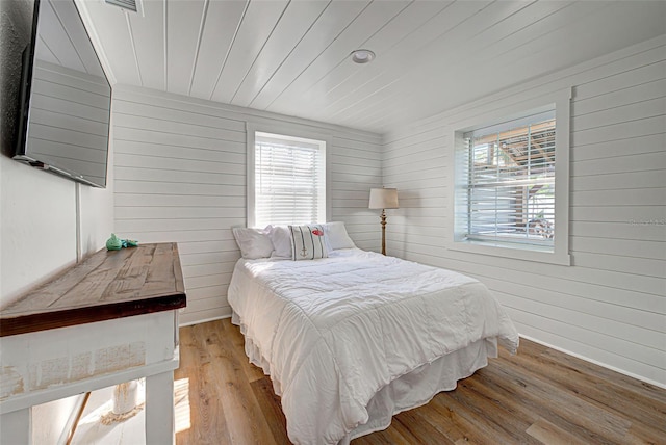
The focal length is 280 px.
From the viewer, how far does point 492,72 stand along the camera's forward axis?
2.38m

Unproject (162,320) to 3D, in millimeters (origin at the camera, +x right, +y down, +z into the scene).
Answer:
(-503, 291, 841)

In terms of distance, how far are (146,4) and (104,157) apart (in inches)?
36.0

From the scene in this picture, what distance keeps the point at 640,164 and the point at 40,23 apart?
3283 millimetres

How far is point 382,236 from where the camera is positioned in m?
4.03

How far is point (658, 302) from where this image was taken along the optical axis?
195 cm

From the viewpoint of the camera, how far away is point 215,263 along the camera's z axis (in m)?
3.07

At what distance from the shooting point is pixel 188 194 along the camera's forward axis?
292 cm

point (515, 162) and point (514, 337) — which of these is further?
point (515, 162)

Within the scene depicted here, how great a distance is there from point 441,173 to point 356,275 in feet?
6.20

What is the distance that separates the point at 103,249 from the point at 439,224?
323cm

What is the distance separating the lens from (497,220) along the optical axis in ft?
9.92

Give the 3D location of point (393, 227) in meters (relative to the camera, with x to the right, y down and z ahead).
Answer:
(0.88, 0.07, 4.11)

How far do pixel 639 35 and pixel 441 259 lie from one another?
2.37m

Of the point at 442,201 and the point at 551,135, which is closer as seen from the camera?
the point at 551,135

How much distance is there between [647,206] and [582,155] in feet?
1.82

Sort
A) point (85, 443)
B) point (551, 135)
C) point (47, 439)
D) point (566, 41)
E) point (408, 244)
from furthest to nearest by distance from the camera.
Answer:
point (408, 244)
point (551, 135)
point (566, 41)
point (85, 443)
point (47, 439)

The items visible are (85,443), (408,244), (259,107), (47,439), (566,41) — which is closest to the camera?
(47,439)

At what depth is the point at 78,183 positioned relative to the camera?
4.94ft

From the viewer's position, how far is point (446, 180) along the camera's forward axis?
330cm

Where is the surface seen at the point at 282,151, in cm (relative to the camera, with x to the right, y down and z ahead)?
(-63, -89, 356)

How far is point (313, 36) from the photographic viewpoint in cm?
188

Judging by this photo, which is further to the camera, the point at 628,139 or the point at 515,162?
the point at 515,162
